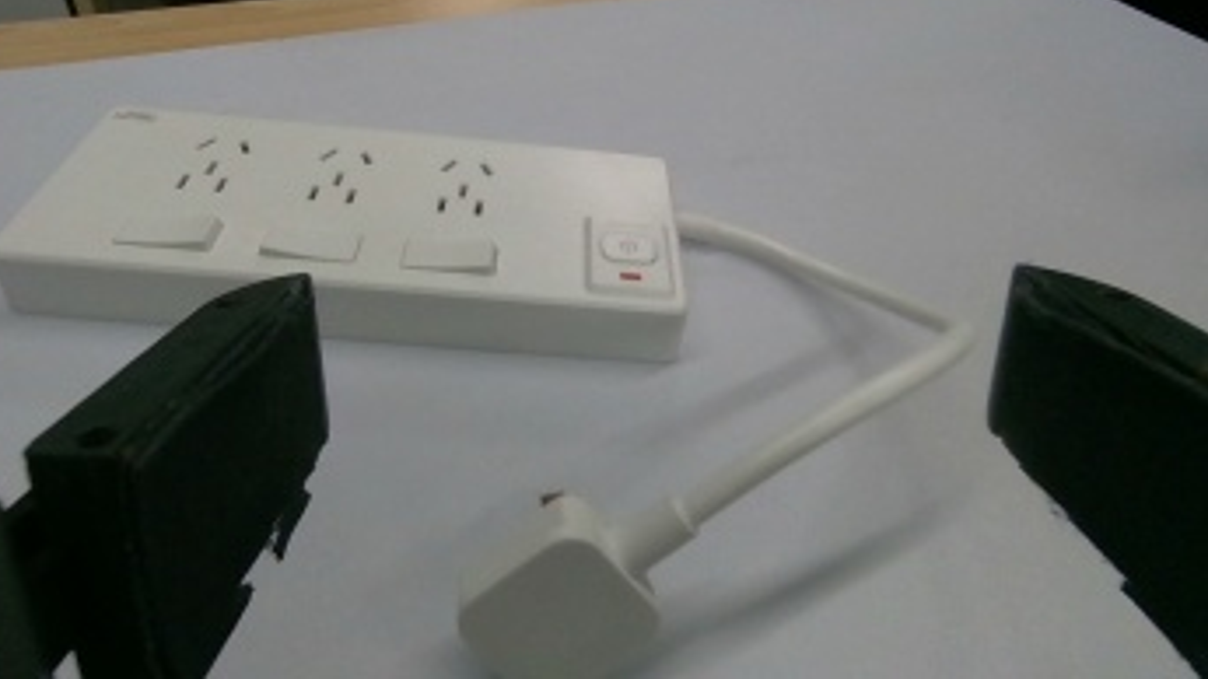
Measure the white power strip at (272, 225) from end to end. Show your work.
Real span ≈ 21.1 cm
Opposite edges: (29, 206), (678, 257)
Span in pixels = √((678 - 29)² + (257 - 206)²) = 651 px
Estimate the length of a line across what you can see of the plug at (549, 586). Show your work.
Real span ≈ 4.0 cm
Opposite edges: (460, 586), (649, 586)
Span in pixels = 649 - 460 = 189 px
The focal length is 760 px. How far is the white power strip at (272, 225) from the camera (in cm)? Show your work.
Distance = focal length × real span / span in pixels = 760 × 21.1 / 651 = 24.6 cm
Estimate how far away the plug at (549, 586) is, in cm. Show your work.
Distance = focal length × real span / span in pixels = 760 × 4.0 / 189 = 16.1 cm
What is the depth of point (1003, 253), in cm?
32.4
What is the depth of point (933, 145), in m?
0.386
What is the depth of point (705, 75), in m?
0.414
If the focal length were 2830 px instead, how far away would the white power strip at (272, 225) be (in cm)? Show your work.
Distance = focal length × real span / span in pixels = 2830 × 21.1 / 651 = 91.7 cm
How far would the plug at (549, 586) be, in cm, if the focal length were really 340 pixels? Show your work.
Distance = focal length × real span / span in pixels = 340 × 4.0 / 189 = 7.2 cm
